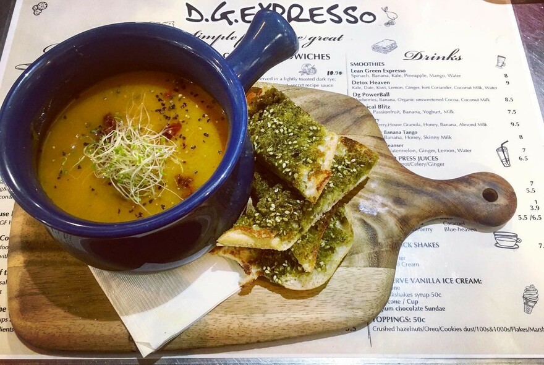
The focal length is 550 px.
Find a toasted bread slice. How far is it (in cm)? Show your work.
Location: (290, 206)
Opposite edges: (220, 244), (374, 153)
Span in the image = √((374 - 220)² + (244 - 153)²) = 179 px
Real span ≈ 10.9 cm
Depth = focal length × real span / span in the image = 550 × 10.9 / 179 = 33.5 cm
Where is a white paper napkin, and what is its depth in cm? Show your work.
Location: (169, 297)
Opposite edges: (117, 312), (244, 276)
Span in the image = √((244 - 117)² + (312 - 276)²) = 132 px
Real span ≈ 7.6 cm
Depth = focal length × real span / span in the image = 550 × 7.6 / 132 = 31.7 cm
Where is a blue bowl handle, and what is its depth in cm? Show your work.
Location: (263, 47)
Opposite edges: (238, 78), (285, 20)
Span in the image = √((285 - 238)² + (78 - 20)²) = 75 px
Real span ≈ 4.2 cm
Depth = focal length × real span / span in the image = 550 × 4.2 / 75 = 30.8 cm
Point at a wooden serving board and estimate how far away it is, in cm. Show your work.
Location: (259, 308)
Opposite edges: (15, 323), (512, 189)
Span in the image = √((512 - 15)² + (323 - 189)²) = 515 px
Real span ≈ 31.0 cm
Depth = focal length × real span / span in the image = 550 × 31.0 / 515 = 33.1 cm
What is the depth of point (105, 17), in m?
0.476
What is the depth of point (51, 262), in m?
0.335
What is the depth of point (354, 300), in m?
0.330
